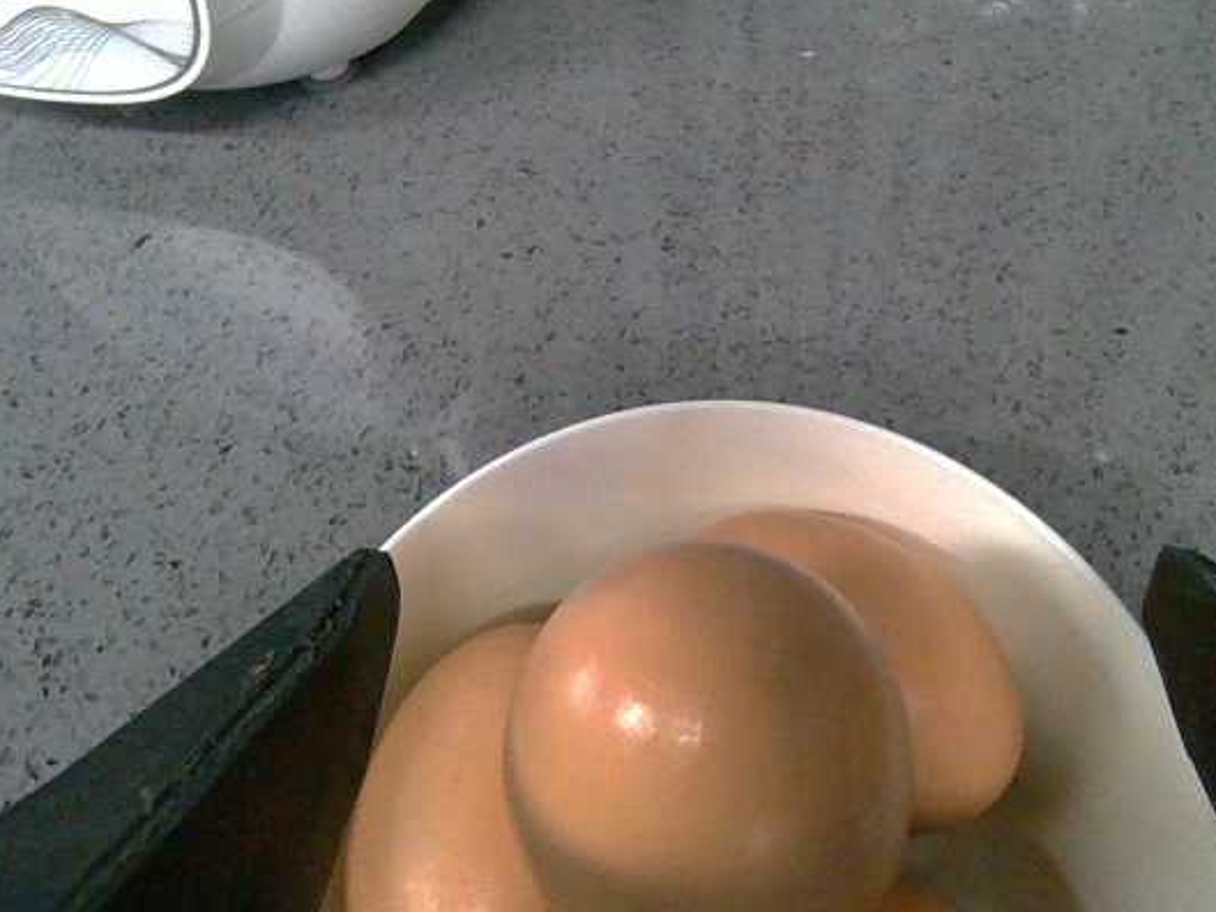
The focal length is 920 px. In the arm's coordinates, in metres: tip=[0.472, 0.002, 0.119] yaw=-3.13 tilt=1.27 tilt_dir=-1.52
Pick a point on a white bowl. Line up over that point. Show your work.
White bowl: pixel (1106, 825)
Going straight down, the gripper lands at: (753, 576)
Gap right in the picture ≈ 0.042 m
Gap up in the picture ≈ -0.016 m
Picture right, in the arm's axes = (cos(yaw), sin(yaw)) = (cos(-3.13), sin(-3.13)) = (-1.000, -0.012)
Picture up, in the arm's axes = (-sin(yaw), cos(yaw)) = (0.012, -1.000)
Move = gap right × picture right + gap up × picture up = 0.042 × (-1.000, -0.012) + (-0.016) × (0.012, -1.000) = (-0.042, 0.015) m
New position = tip + move = (0.472, 0.002) + (-0.042, 0.015) = (0.430, 0.017) m
Length of the move = √((-0.042)² + 0.015²) = 0.045 m
Lined up to begin with (within 0.02 m)? 0.045 ≥ 0.02, so no
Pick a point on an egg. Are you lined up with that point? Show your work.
Egg: pixel (708, 738)
Going straight down, the gripper lands at: (753, 576)
Gap right in the picture ≈ -0.004 m
Gap up in the picture ≈ -0.021 m
Picture right, in the arm's axes = (cos(yaw), sin(yaw)) = (cos(-3.13), sin(-3.13)) = (-1.000, -0.012)
Picture up, in the arm's axes = (-sin(yaw), cos(yaw)) = (0.012, -1.000)
Move = gap right × picture right + gap up × picture up = -0.004 × (-1.000, -0.012) + (-0.021) × (0.012, -1.000) = (0.004, 0.021) m
New position = tip + move = (0.472, 0.002) + (0.004, 0.021) = (0.476, 0.023) m
Length of the move = √(0.004² + 0.021²) = 0.021 m
Lined up (within 0.02 m)? 0.021 ≥ 0.02, so no
